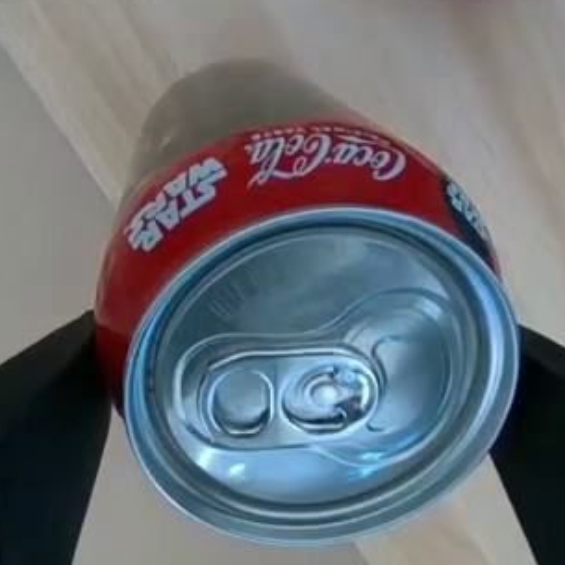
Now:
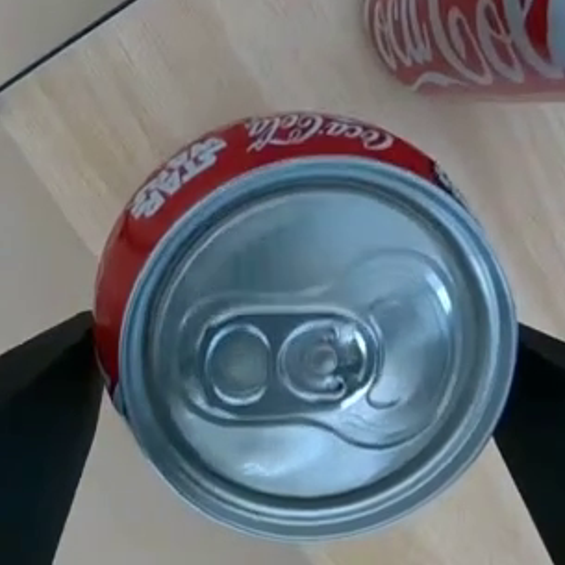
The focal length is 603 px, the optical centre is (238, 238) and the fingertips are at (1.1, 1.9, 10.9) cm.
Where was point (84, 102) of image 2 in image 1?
[75, 3]
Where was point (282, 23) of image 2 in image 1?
out of view
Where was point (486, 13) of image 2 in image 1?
out of view
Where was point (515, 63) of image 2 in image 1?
out of view
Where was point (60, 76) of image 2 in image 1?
out of view
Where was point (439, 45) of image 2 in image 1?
out of view
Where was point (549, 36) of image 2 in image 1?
out of view
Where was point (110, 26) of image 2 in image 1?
out of view
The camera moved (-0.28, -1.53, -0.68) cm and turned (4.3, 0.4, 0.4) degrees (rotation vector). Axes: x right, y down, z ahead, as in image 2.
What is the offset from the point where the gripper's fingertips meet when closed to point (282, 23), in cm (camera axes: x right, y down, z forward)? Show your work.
Match in image 1: out of view, so can't triangulate
Depth ≈ 19.5 cm
Right of the camera = (x - centre x) × depth / focal length = (282 - 238) × 19.5 / 603 = 1.4 cm
Down from the camera = (y - centre y) × depth / focal length = (23 - 238) × 19.5 / 603 = -7.0 cm
Offset = (right, down, depth) - fingertips = (1.4, -7.0, 19.5) - (1.1, 1.9, 10.9) = (0.3, -8.9, 8.6) cm
Between the fingers? no
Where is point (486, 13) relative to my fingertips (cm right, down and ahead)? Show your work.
Match in image 1: out of view, so can't triangulate
Depth ≈ 11.2 cm
Right of the camera = (x - centre x) × depth / focal length = (486 - 238) × 11.2 / 603 = 4.6 cm
Down from the camera = (y - centre y) × depth / focal length = (13 - 238) × 11.2 / 603 = -4.2 cm
Offset = (right, down, depth) - fingertips = (4.6, -4.2, 11.2) - (1.1, 1.9, 10.9) = (3.5, -6.1, 0.3) cm
Between the fingers? no
